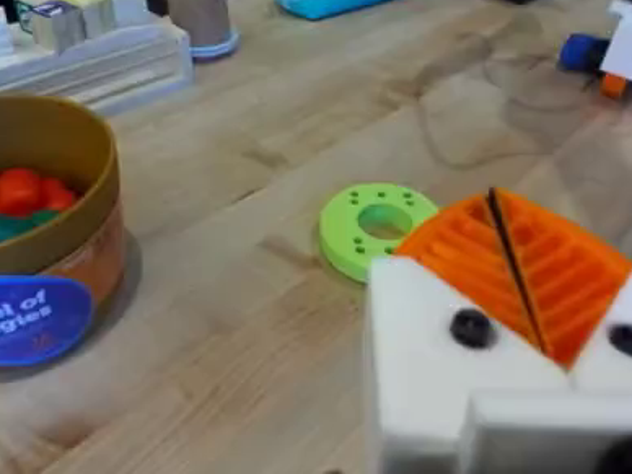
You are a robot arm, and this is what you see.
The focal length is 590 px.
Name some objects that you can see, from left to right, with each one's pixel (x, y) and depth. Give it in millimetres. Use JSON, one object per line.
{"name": "small wooden block", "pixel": [57, 25], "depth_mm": 484}
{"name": "red toy vegetable", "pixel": [57, 196], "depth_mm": 346}
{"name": "green plastic ring", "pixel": [362, 223], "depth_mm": 413}

